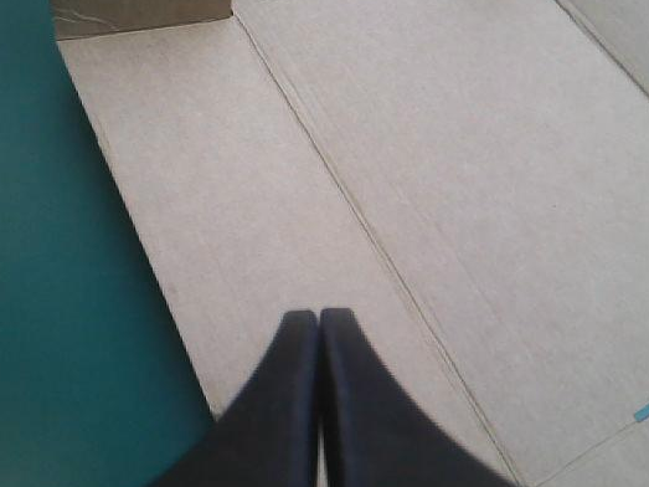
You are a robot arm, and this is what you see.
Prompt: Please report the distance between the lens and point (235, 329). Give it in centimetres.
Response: 26.9 cm.

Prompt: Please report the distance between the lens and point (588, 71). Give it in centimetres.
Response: Estimated at 34.0 cm.

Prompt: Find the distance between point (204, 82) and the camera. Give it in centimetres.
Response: Approximately 31.7 cm.

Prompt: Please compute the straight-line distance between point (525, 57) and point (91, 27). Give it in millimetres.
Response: 237 mm

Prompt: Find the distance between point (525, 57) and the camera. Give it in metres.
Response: About 0.341 m from the camera.

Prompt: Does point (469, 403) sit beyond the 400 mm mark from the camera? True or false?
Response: False.

